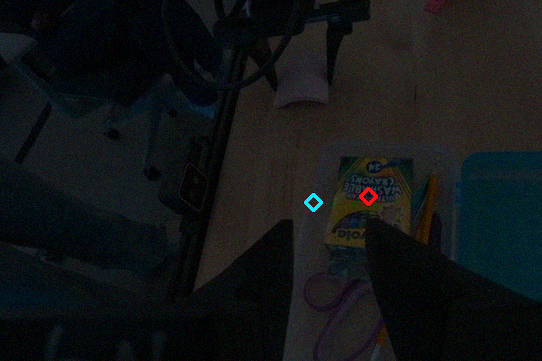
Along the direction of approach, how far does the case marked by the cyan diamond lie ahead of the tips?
214 mm.

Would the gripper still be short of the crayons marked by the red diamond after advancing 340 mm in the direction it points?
No.

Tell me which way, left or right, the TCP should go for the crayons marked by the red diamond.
Right.

